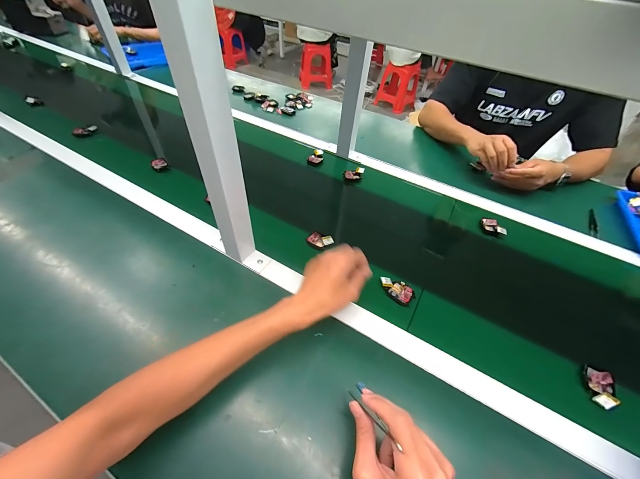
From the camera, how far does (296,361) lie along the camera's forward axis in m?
0.398

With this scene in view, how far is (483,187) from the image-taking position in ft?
2.426

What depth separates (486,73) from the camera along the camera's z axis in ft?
2.683

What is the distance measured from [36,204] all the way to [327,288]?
61.3 cm

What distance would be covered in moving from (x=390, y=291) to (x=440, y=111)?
0.622 m

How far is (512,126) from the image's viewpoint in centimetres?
86.3

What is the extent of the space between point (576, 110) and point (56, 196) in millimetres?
1357

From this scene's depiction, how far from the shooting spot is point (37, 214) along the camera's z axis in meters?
0.524

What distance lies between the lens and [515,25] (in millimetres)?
715

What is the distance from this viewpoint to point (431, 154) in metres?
0.846

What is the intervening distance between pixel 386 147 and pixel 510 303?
0.981 metres

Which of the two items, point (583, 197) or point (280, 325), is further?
point (583, 197)

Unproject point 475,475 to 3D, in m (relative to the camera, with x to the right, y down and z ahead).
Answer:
(0.185, 0.281, 0.322)

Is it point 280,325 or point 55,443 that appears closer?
point 55,443

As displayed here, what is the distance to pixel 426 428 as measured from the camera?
1.183ft

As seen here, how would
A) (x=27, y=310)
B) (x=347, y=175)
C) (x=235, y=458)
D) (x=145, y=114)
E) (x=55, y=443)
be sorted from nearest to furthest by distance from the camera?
(x=55, y=443) < (x=235, y=458) < (x=27, y=310) < (x=347, y=175) < (x=145, y=114)

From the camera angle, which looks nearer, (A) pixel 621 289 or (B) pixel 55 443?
(B) pixel 55 443

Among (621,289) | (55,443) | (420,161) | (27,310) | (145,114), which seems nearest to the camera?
(55,443)

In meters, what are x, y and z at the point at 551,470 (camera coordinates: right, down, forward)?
(0.278, 0.278, 0.325)

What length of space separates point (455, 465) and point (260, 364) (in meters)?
0.278

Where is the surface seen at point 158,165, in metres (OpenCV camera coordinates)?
(-0.389, -0.179, 0.651)

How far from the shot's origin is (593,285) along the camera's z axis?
1014 mm

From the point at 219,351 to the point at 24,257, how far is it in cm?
43.6
